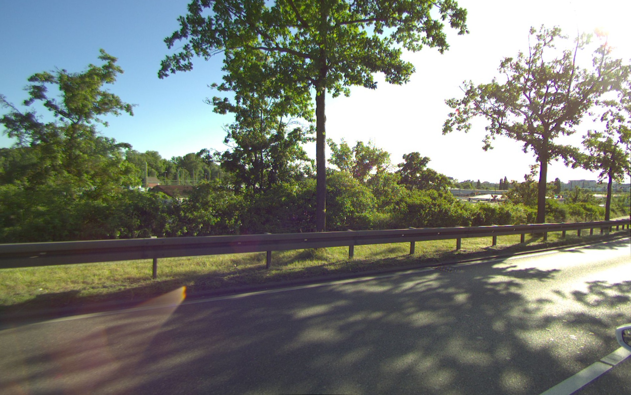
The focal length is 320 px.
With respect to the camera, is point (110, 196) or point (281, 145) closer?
point (281, 145)

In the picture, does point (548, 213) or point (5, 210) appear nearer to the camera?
point (5, 210)

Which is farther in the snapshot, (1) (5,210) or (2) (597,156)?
(2) (597,156)

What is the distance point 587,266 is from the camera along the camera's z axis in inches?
308

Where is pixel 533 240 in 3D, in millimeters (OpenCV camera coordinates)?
(7628, 1380, 11457)

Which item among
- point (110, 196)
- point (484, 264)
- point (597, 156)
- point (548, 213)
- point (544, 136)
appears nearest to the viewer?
point (484, 264)

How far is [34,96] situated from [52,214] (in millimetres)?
6768

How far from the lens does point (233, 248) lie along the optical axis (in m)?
5.56

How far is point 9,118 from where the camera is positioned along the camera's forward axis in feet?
38.4

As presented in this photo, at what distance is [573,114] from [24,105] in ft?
70.8

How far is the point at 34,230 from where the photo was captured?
7.45 metres

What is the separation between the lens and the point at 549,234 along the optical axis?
13.3 metres

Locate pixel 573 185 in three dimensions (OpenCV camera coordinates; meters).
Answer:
(36.25, -1.97, 45.90)

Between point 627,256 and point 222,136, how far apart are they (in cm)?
1325

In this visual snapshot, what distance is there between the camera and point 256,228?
1020cm

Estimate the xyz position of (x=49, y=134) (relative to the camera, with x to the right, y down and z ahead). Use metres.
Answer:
(-10.62, -2.47, 12.78)

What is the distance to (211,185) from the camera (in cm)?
1317

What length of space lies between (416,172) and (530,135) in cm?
1095

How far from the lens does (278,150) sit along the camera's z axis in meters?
12.8

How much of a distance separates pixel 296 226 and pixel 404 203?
240 inches

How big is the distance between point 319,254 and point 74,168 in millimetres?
11377

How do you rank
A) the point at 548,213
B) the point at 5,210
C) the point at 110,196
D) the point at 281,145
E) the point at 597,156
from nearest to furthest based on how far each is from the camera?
the point at 5,210
the point at 281,145
the point at 110,196
the point at 597,156
the point at 548,213

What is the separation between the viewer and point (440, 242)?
33.6 feet
